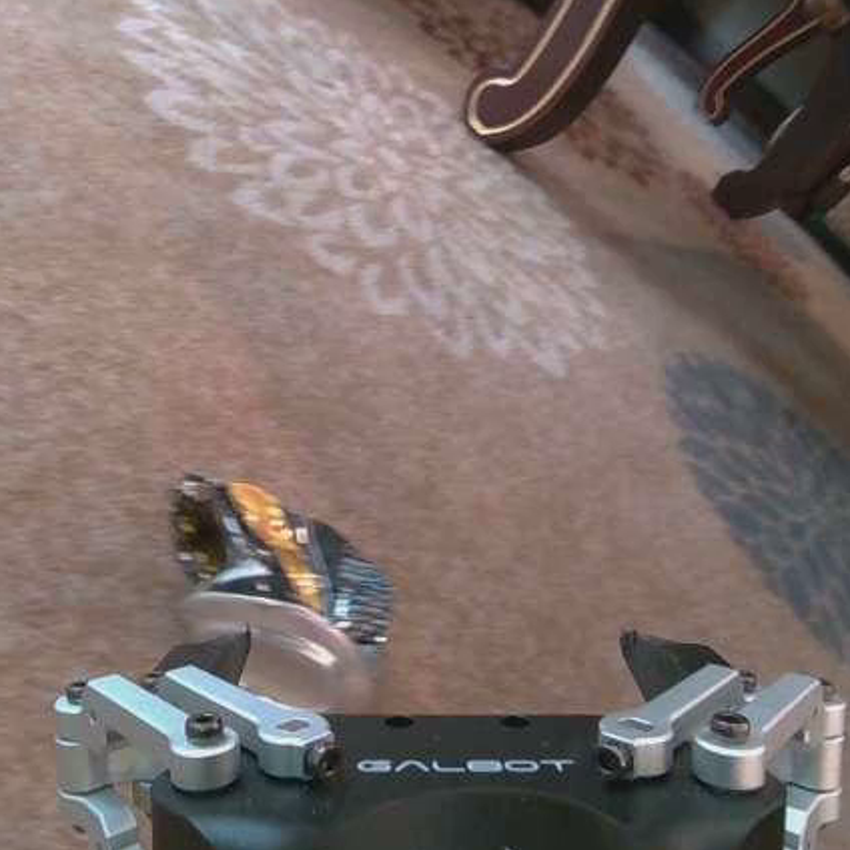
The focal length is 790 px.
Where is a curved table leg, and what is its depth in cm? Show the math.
Position in the image: (560, 83)
Opposite edges: (542, 32), (603, 87)
Apparent size = √((603 − 542)² + (87 − 32)²) = 82 px
Physical size ≈ 7.8 cm
Distance = focal length × physical size / apparent size = 790 × 7.8 / 82 = 75.1 cm
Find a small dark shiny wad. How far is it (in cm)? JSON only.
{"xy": [279, 562], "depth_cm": 25.6}
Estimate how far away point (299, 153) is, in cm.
54.6
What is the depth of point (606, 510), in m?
0.48
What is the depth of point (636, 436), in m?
0.57
